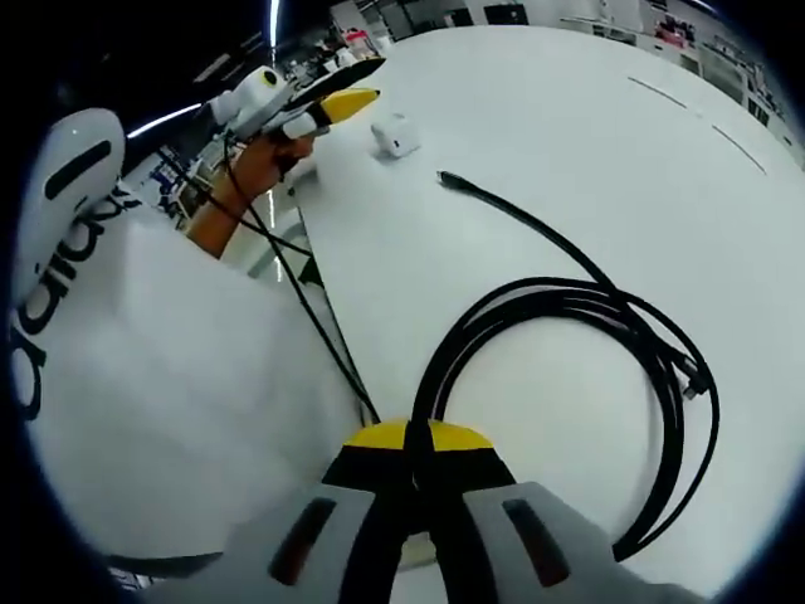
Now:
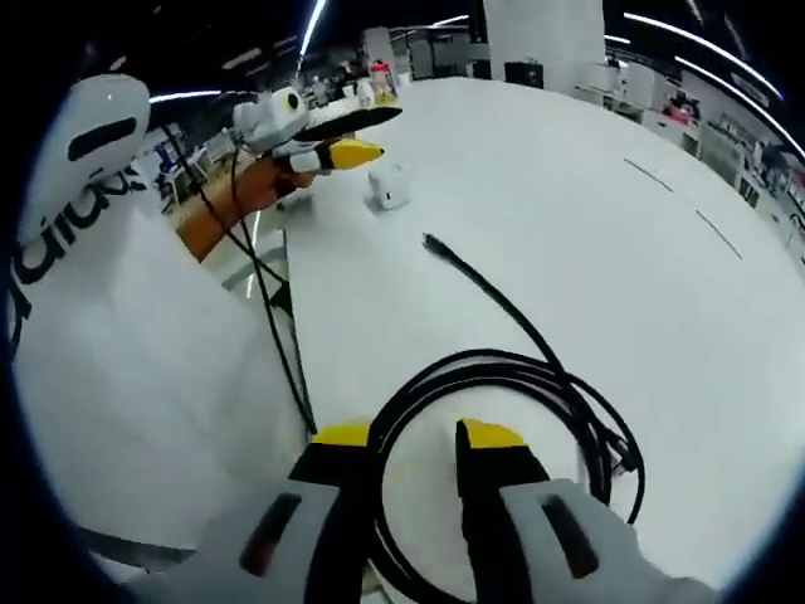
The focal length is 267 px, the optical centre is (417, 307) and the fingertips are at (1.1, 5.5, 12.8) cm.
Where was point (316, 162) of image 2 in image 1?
[311, 124]
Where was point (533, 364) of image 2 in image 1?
[584, 287]
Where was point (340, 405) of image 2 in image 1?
[388, 368]
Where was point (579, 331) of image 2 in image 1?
[624, 247]
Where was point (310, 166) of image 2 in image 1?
[305, 129]
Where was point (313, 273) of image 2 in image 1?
[334, 239]
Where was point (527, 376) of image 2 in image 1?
[579, 302]
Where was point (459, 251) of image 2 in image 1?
[479, 183]
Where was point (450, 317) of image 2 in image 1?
[486, 251]
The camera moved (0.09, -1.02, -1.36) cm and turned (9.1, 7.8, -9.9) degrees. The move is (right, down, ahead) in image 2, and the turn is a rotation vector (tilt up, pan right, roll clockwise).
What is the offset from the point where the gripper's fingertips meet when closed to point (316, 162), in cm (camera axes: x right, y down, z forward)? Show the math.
In image 1: (311, 124)
Lens distortion: too large to triangulate
Depth by eye ≈ 21.3 cm
Right of the camera ≈ -9.6 cm
Down from the camera ≈ -13.7 cm
Offset = (right, down, depth) − fingertips = (-9.6, -13.7, 21.3) − (1.1, 5.5, 12.8) = (-10.7, -19.2, 8.5) cm
Is that point where the fingertips would close? no
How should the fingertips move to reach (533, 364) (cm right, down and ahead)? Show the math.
In image 1: (584, 287)
Lens distortion: too large to triangulate
Depth by eye ≈ 14.9 cm
Right of the camera ≈ 7.1 cm
Down from the camera ≈ 3.5 cm
Offset = (right, down, depth) − fingertips = (7.1, 3.5, 14.9) − (1.1, 5.5, 12.8) = (6.0, -2.0, 2.1) cm
Is that point where the fingertips would close? no
